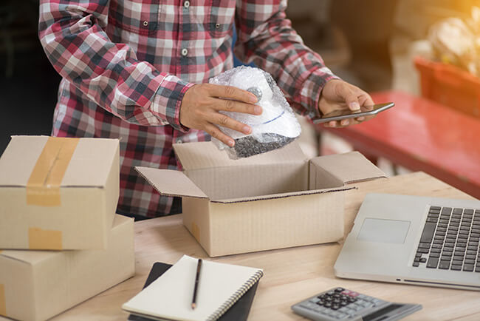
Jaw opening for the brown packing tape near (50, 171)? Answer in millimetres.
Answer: 46 millimetres
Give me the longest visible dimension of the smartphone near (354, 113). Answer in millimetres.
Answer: 151 millimetres
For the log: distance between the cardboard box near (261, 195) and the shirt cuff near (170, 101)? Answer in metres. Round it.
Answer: 0.25 metres
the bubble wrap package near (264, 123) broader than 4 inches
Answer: yes
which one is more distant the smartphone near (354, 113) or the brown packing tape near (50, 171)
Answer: the smartphone
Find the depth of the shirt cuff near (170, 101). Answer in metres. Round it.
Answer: 1.58 metres
